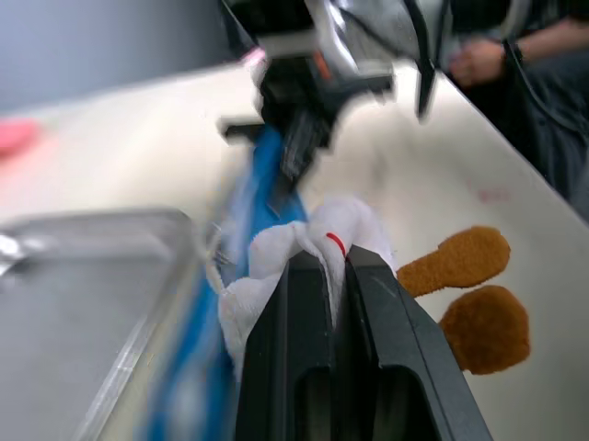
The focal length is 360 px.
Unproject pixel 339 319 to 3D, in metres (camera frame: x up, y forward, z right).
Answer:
(-0.021, 0.076, 0.009)

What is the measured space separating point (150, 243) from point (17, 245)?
0.123 meters

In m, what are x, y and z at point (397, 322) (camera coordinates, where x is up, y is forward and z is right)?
(-0.019, 0.065, 0.018)

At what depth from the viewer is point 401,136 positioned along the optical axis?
0.335 m

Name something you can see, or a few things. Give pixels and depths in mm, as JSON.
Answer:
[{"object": "pack", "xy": [268, 175], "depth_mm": 172}]

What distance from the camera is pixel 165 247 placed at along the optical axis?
27.2 centimetres

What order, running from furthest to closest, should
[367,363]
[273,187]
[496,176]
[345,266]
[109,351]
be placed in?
[496,176] → [109,351] → [273,187] → [345,266] → [367,363]

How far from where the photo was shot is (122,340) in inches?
8.54

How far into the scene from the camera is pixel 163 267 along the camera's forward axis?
0.259 meters

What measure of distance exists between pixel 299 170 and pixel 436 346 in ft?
0.456

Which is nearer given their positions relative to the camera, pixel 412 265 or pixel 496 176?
pixel 412 265

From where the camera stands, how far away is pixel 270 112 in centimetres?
21.5

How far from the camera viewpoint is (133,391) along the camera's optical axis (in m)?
0.187

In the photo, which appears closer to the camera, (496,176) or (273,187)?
(273,187)

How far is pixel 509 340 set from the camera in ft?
0.298

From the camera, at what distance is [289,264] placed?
0.266 feet

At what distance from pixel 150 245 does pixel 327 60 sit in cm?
18.4

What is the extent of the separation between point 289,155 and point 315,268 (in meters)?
0.119
